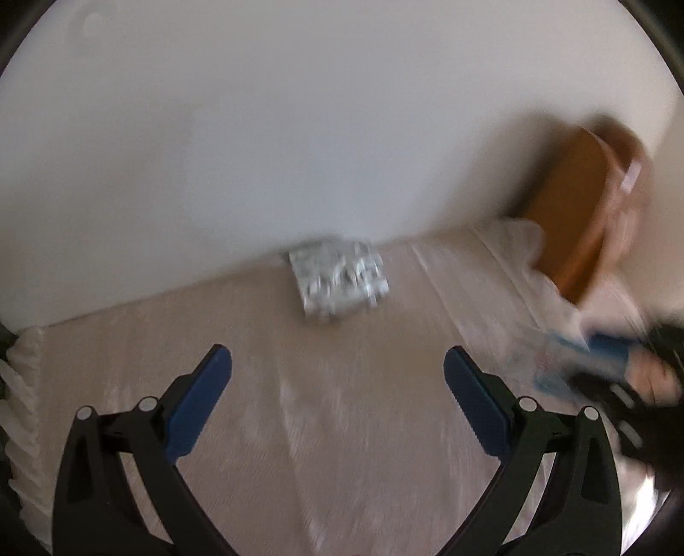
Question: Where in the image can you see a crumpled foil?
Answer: (338, 278)

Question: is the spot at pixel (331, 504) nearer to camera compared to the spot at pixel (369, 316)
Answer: Yep.

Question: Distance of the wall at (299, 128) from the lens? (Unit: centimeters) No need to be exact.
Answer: 15 centimeters.

